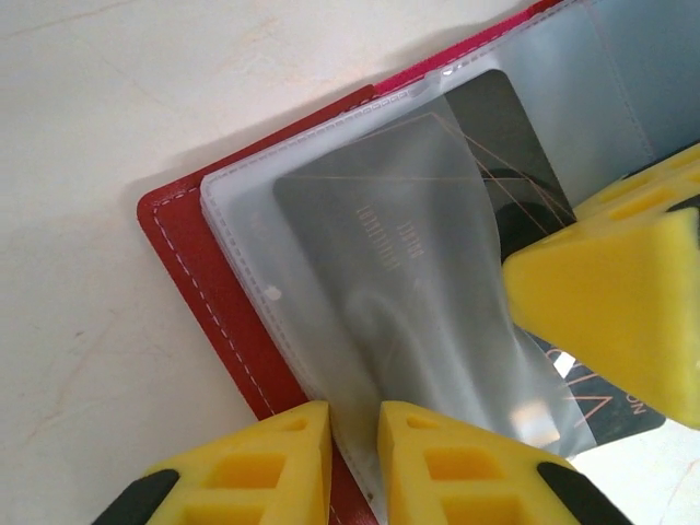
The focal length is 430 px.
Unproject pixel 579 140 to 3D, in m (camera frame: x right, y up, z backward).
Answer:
(0.055, 0.029, -0.103)

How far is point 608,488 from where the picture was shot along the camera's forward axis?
11.6 cm

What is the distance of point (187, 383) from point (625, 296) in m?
0.086

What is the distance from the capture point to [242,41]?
9.3 cm

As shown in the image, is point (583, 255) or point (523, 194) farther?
point (523, 194)

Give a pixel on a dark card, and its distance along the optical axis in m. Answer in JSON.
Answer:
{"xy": [382, 263], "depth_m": 0.093}

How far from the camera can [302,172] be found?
0.293 feet

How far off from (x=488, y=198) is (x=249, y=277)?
5.5cm

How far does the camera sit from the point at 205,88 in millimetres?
92

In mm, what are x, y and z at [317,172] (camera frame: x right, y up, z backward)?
(-7, 19, -90)

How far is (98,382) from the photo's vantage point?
9.0cm

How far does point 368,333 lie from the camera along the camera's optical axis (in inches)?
3.69

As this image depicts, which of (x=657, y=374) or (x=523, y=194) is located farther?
(x=523, y=194)

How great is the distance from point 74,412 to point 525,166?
11.1 cm

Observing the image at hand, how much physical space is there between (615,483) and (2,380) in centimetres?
15.1

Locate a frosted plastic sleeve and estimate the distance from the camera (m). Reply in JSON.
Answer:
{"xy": [252, 230], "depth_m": 0.088}

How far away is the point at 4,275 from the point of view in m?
0.086

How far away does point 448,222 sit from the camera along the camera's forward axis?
9.5 centimetres

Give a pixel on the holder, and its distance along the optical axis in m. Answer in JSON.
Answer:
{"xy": [193, 284], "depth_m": 0.092}
